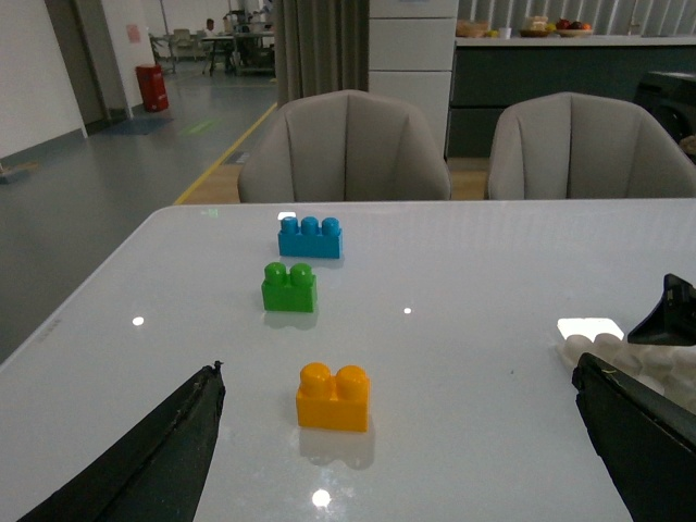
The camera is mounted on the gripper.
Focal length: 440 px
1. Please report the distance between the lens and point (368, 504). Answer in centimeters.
34.0 cm
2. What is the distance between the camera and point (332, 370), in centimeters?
46.7 cm
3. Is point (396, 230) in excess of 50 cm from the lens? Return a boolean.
true
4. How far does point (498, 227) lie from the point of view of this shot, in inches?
30.7 in
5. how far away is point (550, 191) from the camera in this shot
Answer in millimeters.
1064 mm
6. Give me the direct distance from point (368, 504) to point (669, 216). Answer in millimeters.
802 mm
